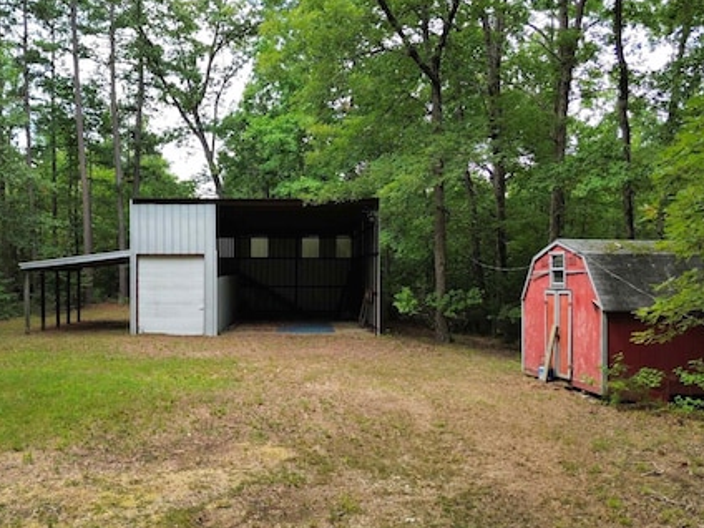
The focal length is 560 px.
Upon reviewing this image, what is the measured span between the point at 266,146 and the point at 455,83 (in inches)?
482

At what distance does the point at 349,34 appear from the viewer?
14728 millimetres

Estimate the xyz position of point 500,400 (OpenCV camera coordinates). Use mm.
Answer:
(2288, 2143, 8999)

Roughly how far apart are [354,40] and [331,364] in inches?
342

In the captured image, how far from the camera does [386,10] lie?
1442 cm

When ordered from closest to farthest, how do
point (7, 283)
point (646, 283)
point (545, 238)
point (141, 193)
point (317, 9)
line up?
point (646, 283)
point (317, 9)
point (545, 238)
point (7, 283)
point (141, 193)

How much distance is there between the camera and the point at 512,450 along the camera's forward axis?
6.54 metres

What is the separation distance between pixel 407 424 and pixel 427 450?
3.32 ft

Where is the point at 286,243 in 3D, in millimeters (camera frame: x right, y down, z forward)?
(-2822, -873, 23628)

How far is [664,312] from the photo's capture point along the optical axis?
242 inches

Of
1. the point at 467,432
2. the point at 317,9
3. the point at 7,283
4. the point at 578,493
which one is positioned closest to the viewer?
the point at 578,493

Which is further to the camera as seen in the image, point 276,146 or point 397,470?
point 276,146

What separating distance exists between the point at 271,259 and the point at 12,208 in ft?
39.9

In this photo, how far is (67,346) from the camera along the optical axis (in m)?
13.1

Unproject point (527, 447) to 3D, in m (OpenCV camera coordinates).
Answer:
(2.00, 2.12, 6.68)

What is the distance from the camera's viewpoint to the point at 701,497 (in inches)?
211

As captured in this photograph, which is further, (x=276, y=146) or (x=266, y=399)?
(x=276, y=146)

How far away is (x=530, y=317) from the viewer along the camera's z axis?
1180 cm

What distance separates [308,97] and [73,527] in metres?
13.4

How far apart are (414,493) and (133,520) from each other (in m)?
2.48

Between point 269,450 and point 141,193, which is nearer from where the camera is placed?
point 269,450

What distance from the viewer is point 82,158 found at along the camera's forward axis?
24.0m

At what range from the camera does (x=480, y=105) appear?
670 inches
